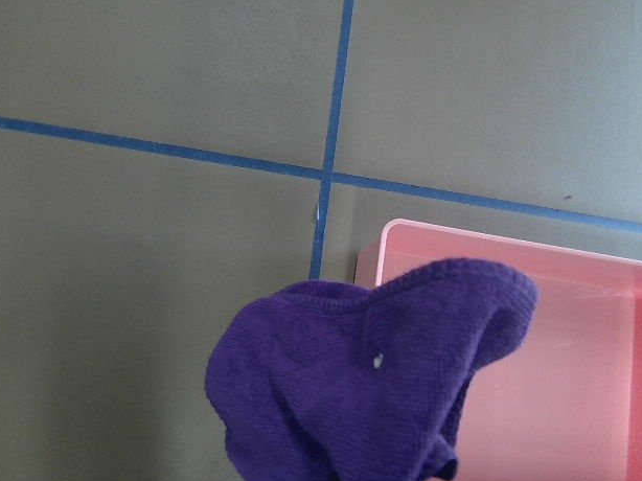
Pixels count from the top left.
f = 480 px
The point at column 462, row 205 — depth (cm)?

48.8

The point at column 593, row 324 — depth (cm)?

49.5

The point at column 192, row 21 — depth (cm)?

46.0

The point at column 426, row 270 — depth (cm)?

16.3

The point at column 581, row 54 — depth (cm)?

53.3

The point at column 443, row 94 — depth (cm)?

49.8

